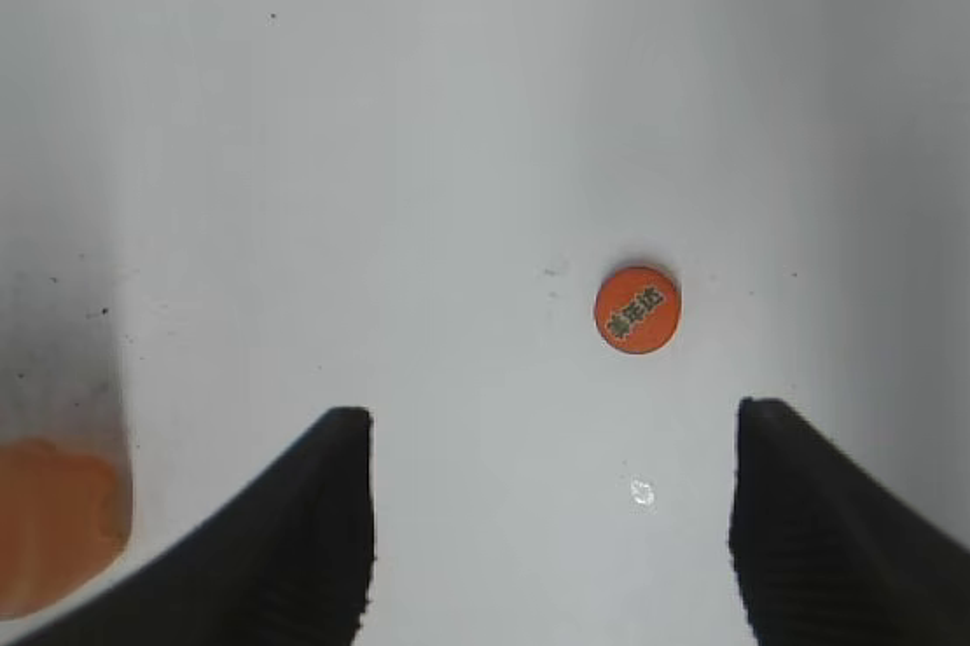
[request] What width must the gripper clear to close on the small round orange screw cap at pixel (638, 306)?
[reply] 2.6 centimetres
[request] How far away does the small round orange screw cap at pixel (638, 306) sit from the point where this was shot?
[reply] 27.6 centimetres
